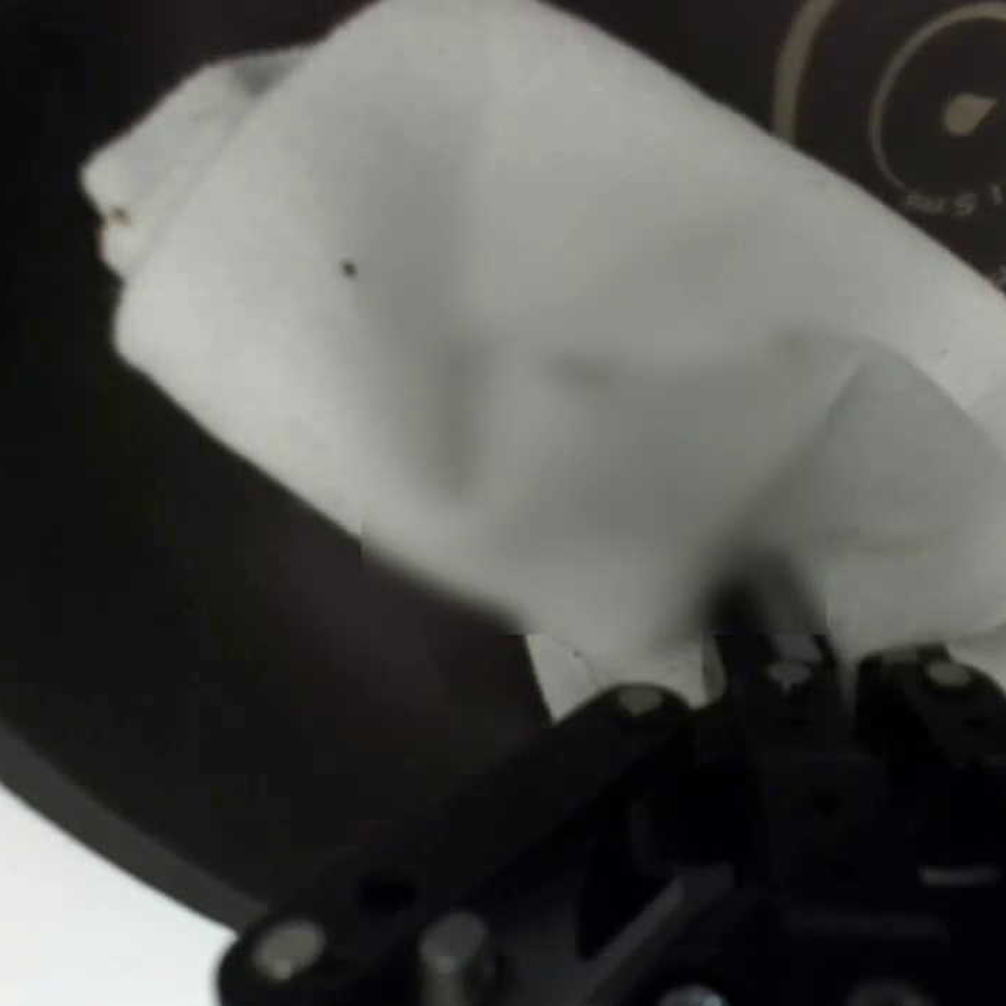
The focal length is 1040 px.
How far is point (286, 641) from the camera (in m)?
0.181
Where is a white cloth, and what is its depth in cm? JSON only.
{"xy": [574, 339], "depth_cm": 14.6}
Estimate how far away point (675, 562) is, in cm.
15.4
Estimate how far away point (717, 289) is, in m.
0.145
